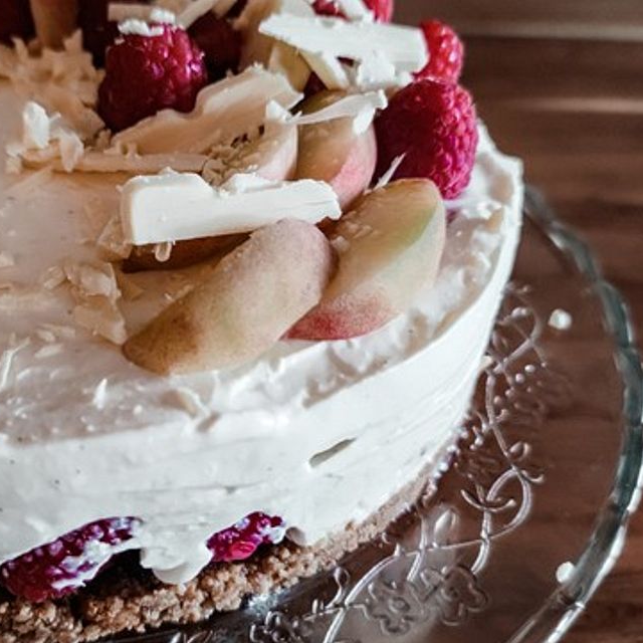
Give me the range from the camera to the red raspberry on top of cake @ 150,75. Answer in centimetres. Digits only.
42.0

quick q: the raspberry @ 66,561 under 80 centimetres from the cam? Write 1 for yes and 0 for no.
1

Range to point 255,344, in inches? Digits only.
14.8

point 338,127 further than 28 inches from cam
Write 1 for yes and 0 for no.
0

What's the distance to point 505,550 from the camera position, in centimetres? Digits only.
43.2

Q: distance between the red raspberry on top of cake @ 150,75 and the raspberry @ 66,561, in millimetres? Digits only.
104

